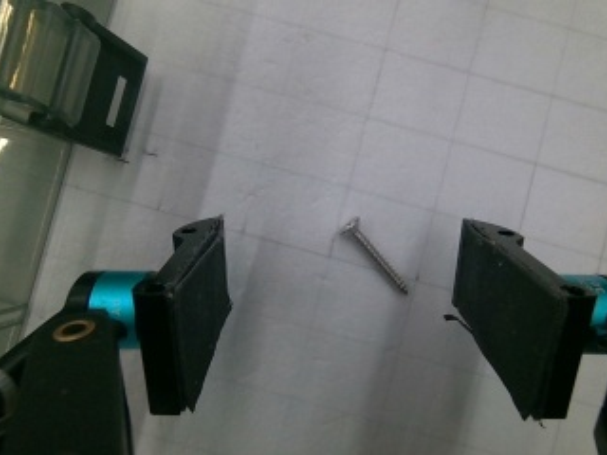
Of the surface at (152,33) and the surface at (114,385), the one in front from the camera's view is the surface at (114,385).
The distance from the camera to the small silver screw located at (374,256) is 10.9 cm.
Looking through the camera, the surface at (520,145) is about 11.3 cm away.
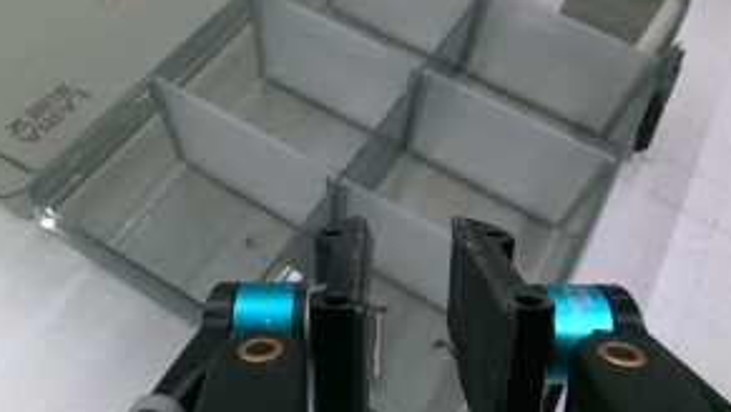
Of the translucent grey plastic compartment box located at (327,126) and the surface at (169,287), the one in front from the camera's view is the surface at (169,287).
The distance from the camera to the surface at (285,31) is 19.0 cm.
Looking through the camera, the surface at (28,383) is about 15.2 cm away.
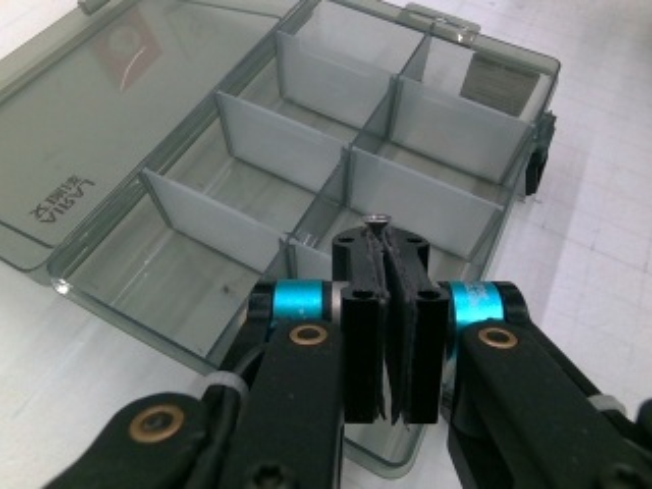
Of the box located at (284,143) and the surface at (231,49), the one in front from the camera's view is the box located at (284,143).
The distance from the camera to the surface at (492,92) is 23.0 cm.
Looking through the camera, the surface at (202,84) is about 24.8 cm away.
